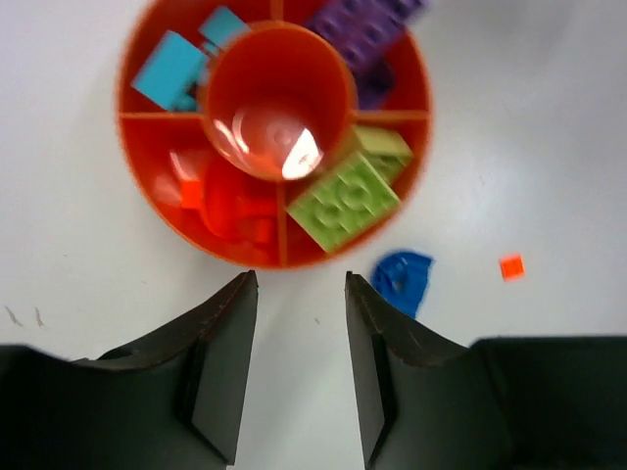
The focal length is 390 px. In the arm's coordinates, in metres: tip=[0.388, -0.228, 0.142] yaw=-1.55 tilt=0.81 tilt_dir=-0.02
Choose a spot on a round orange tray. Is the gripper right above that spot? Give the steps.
Round orange tray: at (253, 234)
Where the gripper would land: (299, 268)
Offset right in the picture ~ -0.027 m
Offset up in the picture ~ 0.016 m
Picture right, in the arm's axes = (cos(yaw), sin(yaw)) = (cos(-1.55), sin(-1.55)) = (0.021, -1.000)
Picture up, in the arm's axes = (-sin(yaw), cos(yaw)) = (1.000, 0.021)
Move = offset right * picture right + offset up * picture up = -0.027 * (0.021, -1.000) + 0.016 * (1.000, 0.021) = (0.015, 0.027) m
Goal = tip + move = (0.388, -0.228) + (0.015, 0.027) = (0.403, -0.201) m
Distance to move = sqrt(0.015**2 + 0.027**2) = 0.031 m
Lined up (within 0.02 m)? 0.031 >= 0.02, so no
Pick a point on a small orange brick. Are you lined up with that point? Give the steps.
Small orange brick: at (512, 269)
Where the gripper would land: (299, 268)
Offset right in the picture ~ 0.165 m
Offset up in the picture ~ -0.018 m
Picture right, in the arm's axes = (cos(yaw), sin(yaw)) = (cos(-1.55), sin(-1.55)) = (0.021, -1.000)
Picture up, in the arm's axes = (-sin(yaw), cos(yaw)) = (1.000, 0.021)
Move = offset right * picture right + offset up * picture up = 0.165 * (0.021, -1.000) + (-0.018) * (1.000, 0.021) = (-0.015, -0.165) m
Goal = tip + move = (0.388, -0.228) + (-0.015, -0.165) = (0.373, -0.393) m
Distance to move = sqrt((-0.015)**2 + (-0.165)**2) = 0.166 m
Lined up (within 0.02 m)? 0.166 >= 0.02, so no
